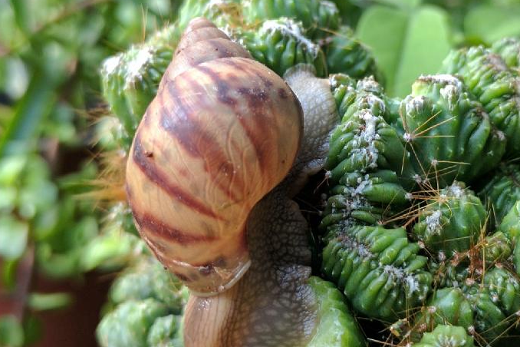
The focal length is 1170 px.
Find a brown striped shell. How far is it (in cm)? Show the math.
Location: (210, 157)
Endpoints: (187, 284), (229, 39)
Size in pixels = √((229 − 187)² + (284 − 39)²) = 249 px
True size ≈ 4.2 cm
Depth = focal length × true size / size in pixels = 1170 × 4.2 / 249 = 19.7 cm
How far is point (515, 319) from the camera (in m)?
0.201
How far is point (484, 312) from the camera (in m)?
0.200
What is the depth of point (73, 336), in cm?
41.8
